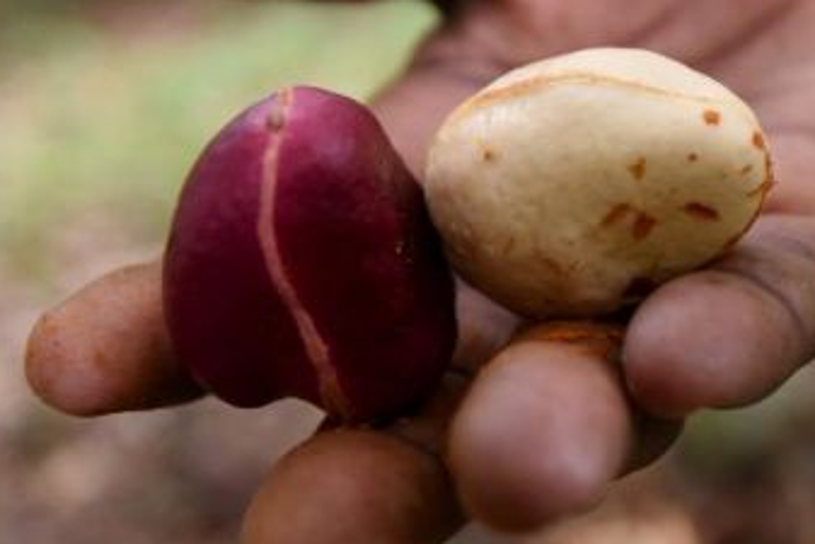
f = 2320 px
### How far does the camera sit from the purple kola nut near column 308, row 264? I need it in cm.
25.8 cm

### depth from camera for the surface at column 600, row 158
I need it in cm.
26.6 cm

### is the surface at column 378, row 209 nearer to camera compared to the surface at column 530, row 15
Yes

